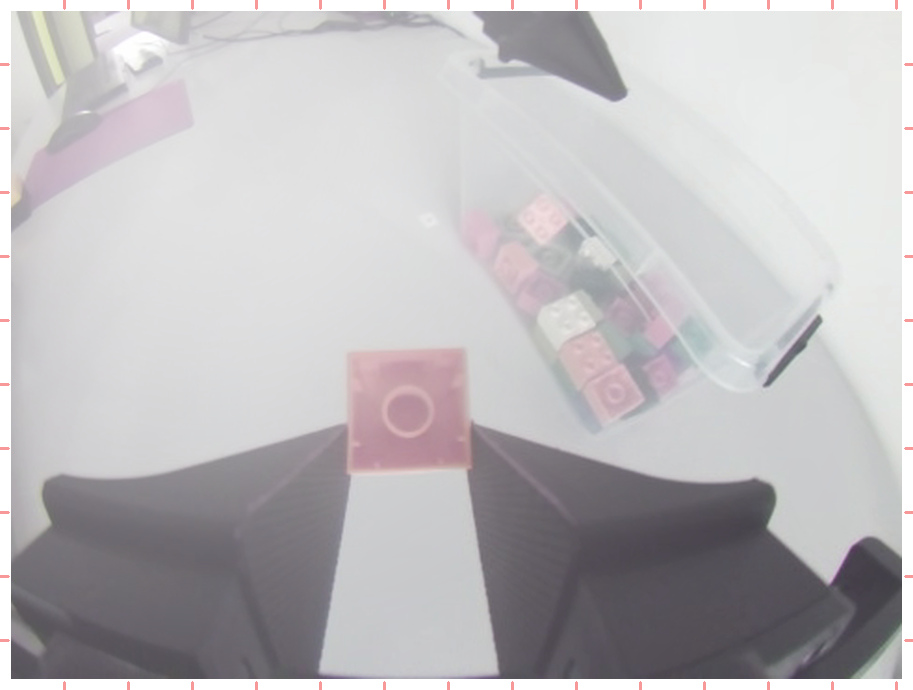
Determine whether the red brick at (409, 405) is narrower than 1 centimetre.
No.
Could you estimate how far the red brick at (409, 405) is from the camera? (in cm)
10 centimetres.
